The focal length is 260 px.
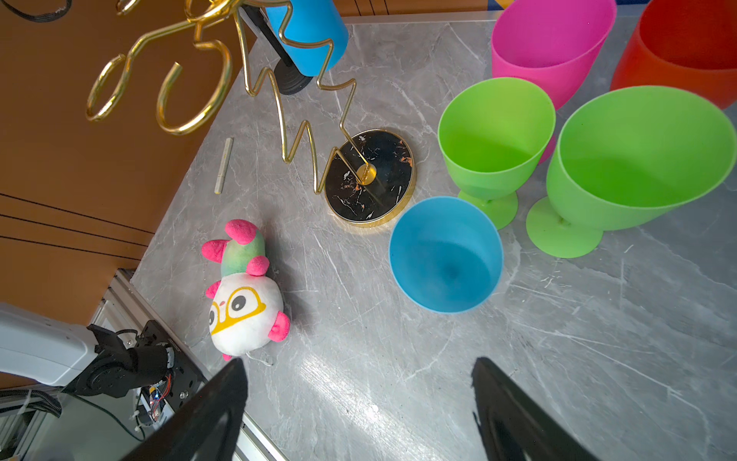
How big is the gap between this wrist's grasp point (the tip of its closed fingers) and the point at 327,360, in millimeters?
316

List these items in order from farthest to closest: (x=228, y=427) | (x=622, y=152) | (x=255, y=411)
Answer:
(x=255, y=411) → (x=622, y=152) → (x=228, y=427)

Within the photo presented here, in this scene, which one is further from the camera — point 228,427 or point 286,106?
point 286,106

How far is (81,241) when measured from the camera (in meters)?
0.580

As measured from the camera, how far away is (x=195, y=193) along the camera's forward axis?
24.09 inches

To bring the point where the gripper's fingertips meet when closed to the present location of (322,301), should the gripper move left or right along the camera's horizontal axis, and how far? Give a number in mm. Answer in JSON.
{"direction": "left", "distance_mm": 57}

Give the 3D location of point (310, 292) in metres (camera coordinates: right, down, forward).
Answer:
(-0.079, 0.104, 0.418)

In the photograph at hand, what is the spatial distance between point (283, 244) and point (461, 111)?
0.353 meters

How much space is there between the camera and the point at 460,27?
44.9 cm

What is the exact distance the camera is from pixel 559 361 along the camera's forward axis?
0.906 ft

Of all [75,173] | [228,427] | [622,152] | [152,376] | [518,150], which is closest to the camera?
[228,427]

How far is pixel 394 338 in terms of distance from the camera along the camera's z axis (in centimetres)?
34.8

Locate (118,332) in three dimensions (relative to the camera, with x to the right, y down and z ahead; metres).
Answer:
(-0.495, 0.210, 0.531)

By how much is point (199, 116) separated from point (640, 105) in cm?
28.1

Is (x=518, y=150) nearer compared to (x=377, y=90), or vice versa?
(x=518, y=150)

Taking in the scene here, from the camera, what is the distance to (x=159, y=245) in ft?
2.011

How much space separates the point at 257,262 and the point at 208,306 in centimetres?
19.6

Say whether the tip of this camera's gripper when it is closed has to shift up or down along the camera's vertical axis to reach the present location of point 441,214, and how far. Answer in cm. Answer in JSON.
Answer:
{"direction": "up", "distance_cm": 5.8}

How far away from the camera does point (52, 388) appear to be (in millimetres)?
337

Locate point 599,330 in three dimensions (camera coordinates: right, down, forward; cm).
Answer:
(25.2, 10.6, 27.1)

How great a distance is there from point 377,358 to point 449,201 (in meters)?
0.241

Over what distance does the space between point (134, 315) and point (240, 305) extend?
0.398m

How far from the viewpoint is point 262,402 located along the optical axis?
397mm

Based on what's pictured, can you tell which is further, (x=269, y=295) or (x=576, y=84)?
(x=269, y=295)

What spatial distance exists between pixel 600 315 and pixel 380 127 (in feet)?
1.239

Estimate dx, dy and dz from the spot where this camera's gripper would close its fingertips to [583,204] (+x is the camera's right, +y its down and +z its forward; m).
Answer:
(0.158, -0.062, 0.086)

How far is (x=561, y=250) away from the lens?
0.301 metres
